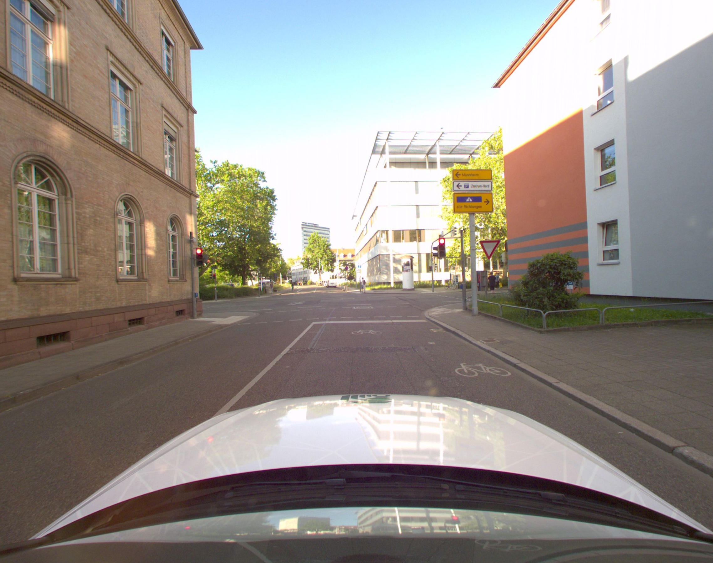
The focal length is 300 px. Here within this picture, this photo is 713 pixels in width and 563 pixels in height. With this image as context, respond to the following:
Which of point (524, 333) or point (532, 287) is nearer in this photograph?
point (524, 333)

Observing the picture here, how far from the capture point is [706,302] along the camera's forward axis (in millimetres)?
8134

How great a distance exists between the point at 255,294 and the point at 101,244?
30.2 m

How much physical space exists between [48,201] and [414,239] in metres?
47.8

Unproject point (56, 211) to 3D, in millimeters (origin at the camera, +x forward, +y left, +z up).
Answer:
(7841, 7604, 1763)

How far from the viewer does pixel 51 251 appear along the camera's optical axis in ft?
25.4

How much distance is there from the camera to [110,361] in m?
6.57

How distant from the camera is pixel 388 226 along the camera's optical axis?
154 ft

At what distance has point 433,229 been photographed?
47.7 meters

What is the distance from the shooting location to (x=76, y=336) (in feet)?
25.8

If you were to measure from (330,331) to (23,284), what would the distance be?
6.97m

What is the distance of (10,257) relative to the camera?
6399 mm

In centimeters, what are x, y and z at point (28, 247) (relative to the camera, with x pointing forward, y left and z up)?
(715, 755, 77)

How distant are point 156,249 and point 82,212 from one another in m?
3.52

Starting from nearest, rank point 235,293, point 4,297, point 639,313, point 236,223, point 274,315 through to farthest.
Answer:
point 4,297 → point 639,313 → point 274,315 → point 236,223 → point 235,293

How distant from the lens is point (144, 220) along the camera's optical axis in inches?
433

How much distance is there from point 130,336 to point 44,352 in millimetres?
2452

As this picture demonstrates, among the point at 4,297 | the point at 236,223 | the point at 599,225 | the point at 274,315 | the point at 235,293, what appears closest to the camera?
the point at 4,297

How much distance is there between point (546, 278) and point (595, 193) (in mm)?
5324

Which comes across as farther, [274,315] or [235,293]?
[235,293]

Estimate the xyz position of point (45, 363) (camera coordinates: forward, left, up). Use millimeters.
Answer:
(6547, 6550, -1699)

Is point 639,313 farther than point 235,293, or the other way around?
point 235,293

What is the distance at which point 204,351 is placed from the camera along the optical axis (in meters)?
7.63
